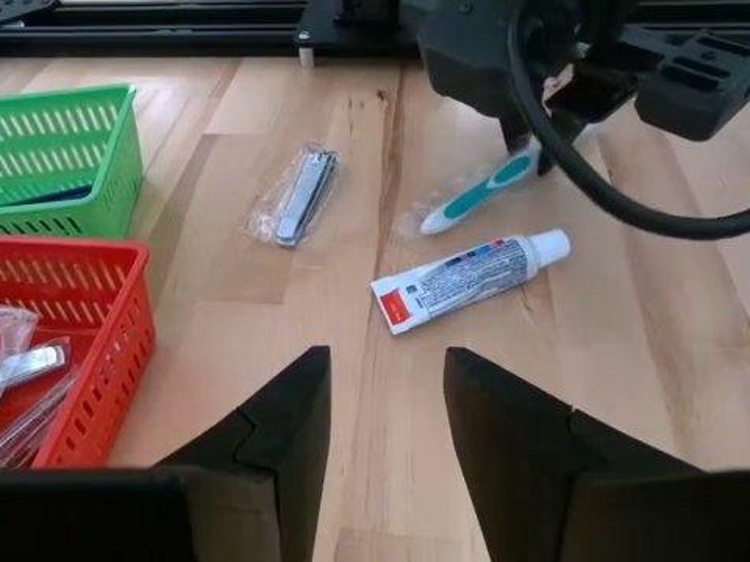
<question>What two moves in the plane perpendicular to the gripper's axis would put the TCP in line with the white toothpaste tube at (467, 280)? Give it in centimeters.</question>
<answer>right by 5.2 cm and down by 3.0 cm</answer>
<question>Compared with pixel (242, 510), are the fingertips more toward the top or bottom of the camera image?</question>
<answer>top</answer>
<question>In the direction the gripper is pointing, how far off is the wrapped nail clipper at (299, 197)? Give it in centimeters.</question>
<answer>about 20.7 cm</answer>
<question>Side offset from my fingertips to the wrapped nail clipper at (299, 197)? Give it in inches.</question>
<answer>left by 1.5 in</answer>
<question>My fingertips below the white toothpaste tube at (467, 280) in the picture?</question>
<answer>yes</answer>
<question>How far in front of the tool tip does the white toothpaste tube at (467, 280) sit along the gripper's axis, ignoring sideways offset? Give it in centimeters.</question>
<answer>about 14.6 cm</answer>
